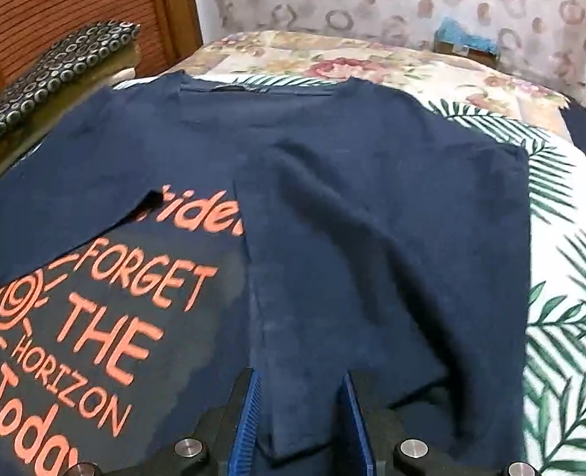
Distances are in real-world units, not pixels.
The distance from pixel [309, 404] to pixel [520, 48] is 2.01 m.
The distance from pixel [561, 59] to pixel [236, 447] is 2.10 m.
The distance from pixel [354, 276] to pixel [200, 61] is 1.18 m.
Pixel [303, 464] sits 0.10 m from the camera.
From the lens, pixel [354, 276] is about 0.15 m away.
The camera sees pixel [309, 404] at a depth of 0.12 m.
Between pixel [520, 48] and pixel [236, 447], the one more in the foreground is pixel [236, 447].
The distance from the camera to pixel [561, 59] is 1.34 m.
